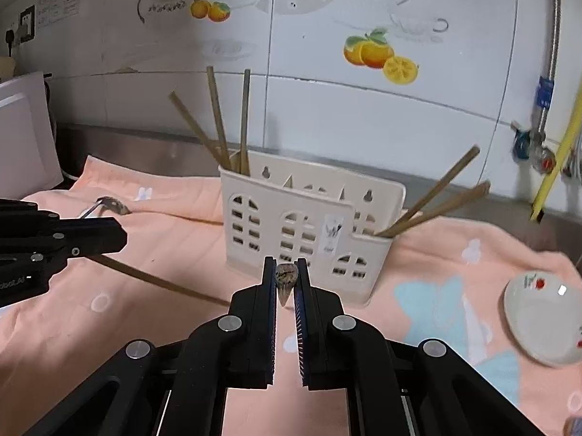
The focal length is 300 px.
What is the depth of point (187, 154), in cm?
44.1
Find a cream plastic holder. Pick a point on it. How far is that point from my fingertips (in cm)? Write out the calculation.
Where the fingertips would meet: at (283, 274), depth ≈ 12.9 cm
Cream plastic holder: at (288, 211), depth ≈ 28.8 cm
Forward = object depth - fingertip depth = 28.8 - 12.9 = 15.9 cm
Right of the fingertips ≈ 0.6 cm
Down from the fingertips ≈ -1.8 cm
Distance = √(forward² + right² + down²) = √(15.9² + 0.6² + (-1.8)²) = 16.0 cm
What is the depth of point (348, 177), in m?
0.32
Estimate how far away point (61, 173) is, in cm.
48.8
